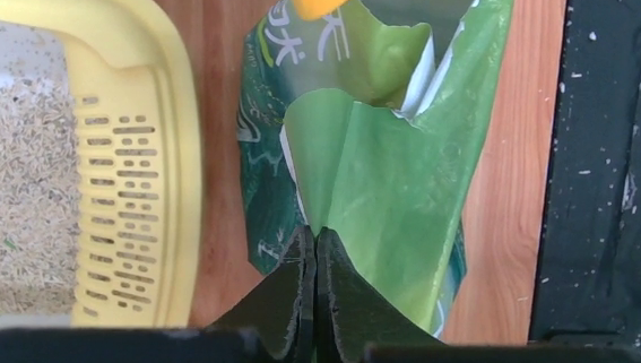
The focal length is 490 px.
<question>Along the viewing direction, how far away is pixel (x=275, y=139), in metres? Digits only.</question>
<answer>0.277</answer>
<question>Tell me the distance from the viewpoint to pixel (x=364, y=27). [metres] Digits only.</question>
<answer>0.169</answer>
<question>How far does the camera sit from pixel (x=543, y=149), in metres? Digits only.</question>
<answer>0.391</answer>
<question>What's the range from the camera to pixel (x=337, y=261), in metres? Digits only.</question>
<answer>0.115</answer>
<question>At what distance from the camera does pixel (x=587, y=70) appear, in metres? Digits only.</question>
<answer>0.379</answer>
<question>Depth to pixel (x=372, y=44), please. [metres] Digits only.</question>
<answer>0.166</answer>
<question>Any idea how far pixel (x=364, y=27) is from pixel (x=587, y=70), in metres? Digits only.</question>
<answer>0.287</answer>
